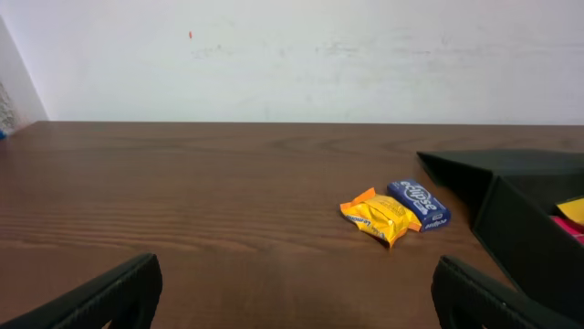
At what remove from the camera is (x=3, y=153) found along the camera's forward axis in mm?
504

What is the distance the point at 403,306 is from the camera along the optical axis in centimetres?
26.4

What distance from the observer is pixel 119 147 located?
52.0cm

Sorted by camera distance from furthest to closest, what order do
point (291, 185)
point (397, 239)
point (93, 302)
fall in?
point (291, 185), point (397, 239), point (93, 302)

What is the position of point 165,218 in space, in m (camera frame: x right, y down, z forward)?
(-0.158, 0.066, 0.363)

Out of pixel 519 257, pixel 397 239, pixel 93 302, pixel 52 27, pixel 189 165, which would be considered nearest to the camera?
pixel 93 302

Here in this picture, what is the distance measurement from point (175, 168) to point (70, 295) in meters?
0.42

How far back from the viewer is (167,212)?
373 mm

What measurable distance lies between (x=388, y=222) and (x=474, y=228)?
0.11 m

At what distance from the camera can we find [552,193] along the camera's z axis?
32.0cm

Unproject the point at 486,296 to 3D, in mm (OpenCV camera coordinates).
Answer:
(46, 31, 69)

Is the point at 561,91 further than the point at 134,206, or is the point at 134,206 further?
the point at 561,91

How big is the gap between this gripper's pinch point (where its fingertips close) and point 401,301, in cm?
21.9

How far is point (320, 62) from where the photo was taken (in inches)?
21.87

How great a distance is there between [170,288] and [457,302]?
0.879ft

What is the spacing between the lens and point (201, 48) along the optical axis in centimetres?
54.6

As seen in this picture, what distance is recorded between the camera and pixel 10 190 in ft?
1.35

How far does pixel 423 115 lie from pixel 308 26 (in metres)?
0.29

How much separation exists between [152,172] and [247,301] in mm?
277

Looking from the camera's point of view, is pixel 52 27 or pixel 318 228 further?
pixel 52 27

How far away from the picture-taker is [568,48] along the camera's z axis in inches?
20.94

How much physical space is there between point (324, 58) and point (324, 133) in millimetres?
140

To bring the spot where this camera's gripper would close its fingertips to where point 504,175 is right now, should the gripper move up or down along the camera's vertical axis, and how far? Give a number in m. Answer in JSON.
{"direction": "up", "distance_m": 0.023}

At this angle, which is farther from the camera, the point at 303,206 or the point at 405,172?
the point at 405,172

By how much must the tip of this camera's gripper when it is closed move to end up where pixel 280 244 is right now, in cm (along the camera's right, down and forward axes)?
(-1.4, 5.4, 23.3)

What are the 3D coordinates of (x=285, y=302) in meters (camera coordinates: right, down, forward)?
(-0.008, 0.124, 0.268)

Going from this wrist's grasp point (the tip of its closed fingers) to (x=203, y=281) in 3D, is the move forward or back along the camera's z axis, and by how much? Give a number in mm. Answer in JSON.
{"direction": "forward", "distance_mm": 192}
